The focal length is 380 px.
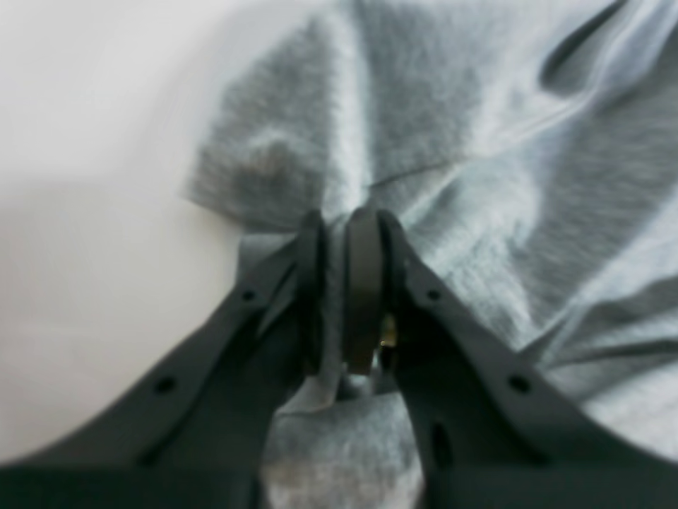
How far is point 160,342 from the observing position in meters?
0.125

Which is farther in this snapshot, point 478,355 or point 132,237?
point 132,237

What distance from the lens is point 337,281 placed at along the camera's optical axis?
0.329 ft

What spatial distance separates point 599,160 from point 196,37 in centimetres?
13.0

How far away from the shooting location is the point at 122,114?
113 mm

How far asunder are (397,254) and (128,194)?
83 millimetres

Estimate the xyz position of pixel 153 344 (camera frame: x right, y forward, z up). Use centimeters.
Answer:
(-6.0, 12.5, -2.9)

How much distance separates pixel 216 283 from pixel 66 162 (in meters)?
0.056

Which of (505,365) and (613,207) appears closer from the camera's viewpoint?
(505,365)

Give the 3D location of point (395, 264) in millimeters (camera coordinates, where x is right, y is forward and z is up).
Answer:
(14, 92, -2)

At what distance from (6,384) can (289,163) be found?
117 mm

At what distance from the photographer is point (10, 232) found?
0.117m

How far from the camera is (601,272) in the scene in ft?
0.380

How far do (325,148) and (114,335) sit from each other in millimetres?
90

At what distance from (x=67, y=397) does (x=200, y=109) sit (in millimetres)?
102

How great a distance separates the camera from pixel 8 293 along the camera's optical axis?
0.120 m

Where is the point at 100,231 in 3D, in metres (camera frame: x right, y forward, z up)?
(-0.073, 0.119, 0.007)

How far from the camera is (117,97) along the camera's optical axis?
112 mm

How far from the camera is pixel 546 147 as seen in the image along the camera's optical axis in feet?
0.414

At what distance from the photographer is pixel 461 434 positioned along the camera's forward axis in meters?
0.067

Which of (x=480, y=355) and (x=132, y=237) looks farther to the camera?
(x=132, y=237)
